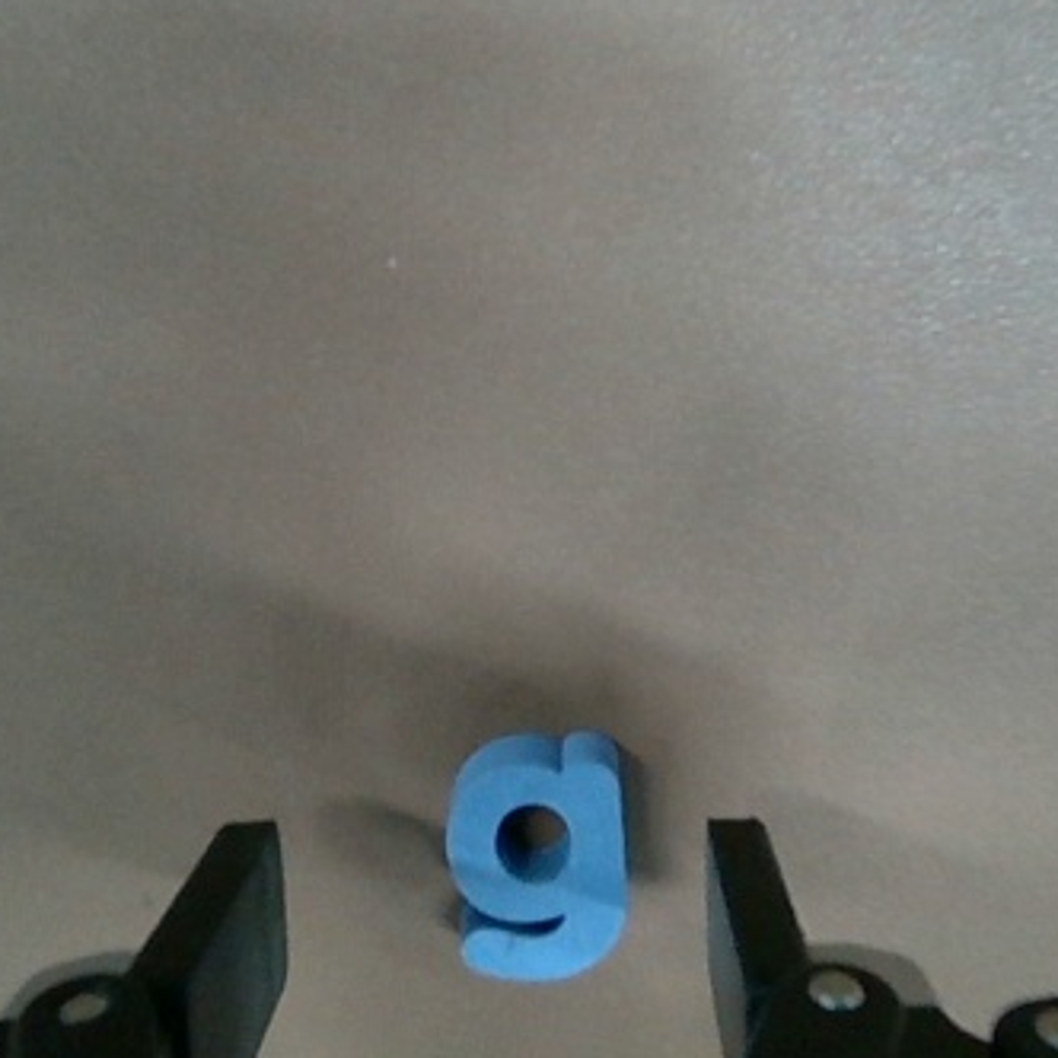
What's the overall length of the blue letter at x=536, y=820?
approximately 3.3 centimeters

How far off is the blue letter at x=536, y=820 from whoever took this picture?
approximately 16.7 centimeters

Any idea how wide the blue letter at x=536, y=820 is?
approximately 2.3 centimeters

